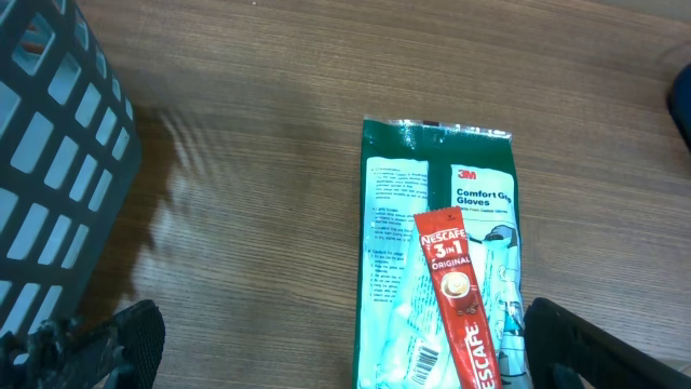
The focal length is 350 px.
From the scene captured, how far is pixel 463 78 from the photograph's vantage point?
347 mm

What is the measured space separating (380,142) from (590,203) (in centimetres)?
19.9

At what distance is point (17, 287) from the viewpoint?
0.551ft

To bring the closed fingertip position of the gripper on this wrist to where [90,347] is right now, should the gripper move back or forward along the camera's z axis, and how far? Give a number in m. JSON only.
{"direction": "back", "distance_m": 0.024}

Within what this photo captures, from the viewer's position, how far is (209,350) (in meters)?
0.245

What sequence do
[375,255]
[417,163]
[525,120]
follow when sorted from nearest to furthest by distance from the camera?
[375,255]
[417,163]
[525,120]

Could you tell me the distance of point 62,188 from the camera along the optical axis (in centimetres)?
18.5

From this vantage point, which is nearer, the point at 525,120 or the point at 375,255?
the point at 375,255

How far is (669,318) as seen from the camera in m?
0.288

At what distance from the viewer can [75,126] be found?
0.184 meters

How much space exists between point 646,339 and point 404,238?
0.215 meters

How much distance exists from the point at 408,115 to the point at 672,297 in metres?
0.273

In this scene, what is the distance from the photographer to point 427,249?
0.234 m

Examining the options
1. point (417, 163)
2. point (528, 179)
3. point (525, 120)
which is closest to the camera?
point (417, 163)

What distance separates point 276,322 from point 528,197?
23.8cm

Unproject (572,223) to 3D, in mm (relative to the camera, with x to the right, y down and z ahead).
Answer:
(200, 24, 307)

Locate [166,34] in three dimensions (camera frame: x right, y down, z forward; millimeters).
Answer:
(-169, -152, 327)

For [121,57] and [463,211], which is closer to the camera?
[463,211]

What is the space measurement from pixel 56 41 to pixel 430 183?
0.810 ft

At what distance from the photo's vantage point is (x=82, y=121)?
7.47 inches

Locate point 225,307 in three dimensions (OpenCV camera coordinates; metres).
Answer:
(-0.089, 0.081, 0.255)

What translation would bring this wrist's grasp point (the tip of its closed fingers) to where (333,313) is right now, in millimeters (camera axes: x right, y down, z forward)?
(-9, 55, 166)

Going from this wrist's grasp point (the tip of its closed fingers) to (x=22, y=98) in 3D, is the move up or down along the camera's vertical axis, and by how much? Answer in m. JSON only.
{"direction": "up", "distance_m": 0.074}

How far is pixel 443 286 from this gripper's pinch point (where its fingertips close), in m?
0.146

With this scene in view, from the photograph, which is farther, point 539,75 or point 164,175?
point 539,75

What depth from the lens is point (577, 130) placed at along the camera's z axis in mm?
341

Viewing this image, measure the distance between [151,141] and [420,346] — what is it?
0.262 m
